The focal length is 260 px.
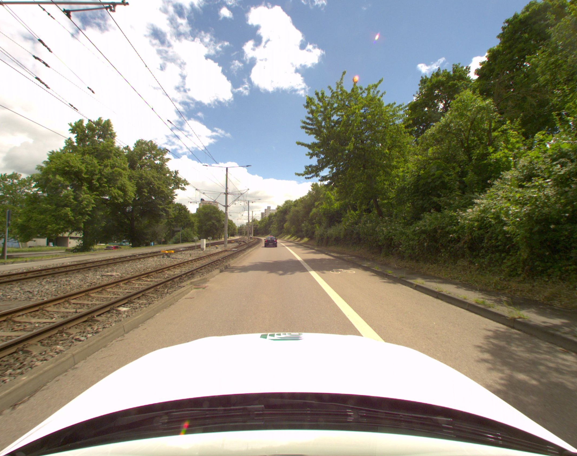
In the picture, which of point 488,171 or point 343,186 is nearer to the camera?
point 488,171

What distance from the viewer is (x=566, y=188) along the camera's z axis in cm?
665

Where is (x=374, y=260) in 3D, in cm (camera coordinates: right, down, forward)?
(462, 172, 1429)

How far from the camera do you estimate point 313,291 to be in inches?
277

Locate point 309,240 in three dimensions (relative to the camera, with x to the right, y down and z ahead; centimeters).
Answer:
(368, 225, 4757)

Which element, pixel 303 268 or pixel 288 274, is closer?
pixel 288 274

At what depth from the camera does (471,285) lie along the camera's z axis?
700 cm

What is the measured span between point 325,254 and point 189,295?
14771 millimetres

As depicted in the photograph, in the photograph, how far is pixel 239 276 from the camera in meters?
9.82

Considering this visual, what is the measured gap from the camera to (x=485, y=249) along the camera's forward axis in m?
8.14

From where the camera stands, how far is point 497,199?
7.26 metres

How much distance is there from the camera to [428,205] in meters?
11.7

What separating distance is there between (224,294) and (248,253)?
14962 millimetres

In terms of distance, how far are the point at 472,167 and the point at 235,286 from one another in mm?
11173

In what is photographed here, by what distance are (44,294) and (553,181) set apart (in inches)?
532

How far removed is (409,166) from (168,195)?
30.8 metres

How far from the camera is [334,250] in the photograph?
23.2m

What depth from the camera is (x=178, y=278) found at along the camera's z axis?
30.3ft

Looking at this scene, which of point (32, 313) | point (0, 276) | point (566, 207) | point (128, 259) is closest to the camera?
point (32, 313)

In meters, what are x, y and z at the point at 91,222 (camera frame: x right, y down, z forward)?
(-17.99, -0.44, 23.10)

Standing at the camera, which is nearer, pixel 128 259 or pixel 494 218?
pixel 494 218

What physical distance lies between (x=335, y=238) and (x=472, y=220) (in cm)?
1727

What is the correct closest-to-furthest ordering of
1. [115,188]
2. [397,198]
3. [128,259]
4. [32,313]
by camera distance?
[32,313], [397,198], [128,259], [115,188]
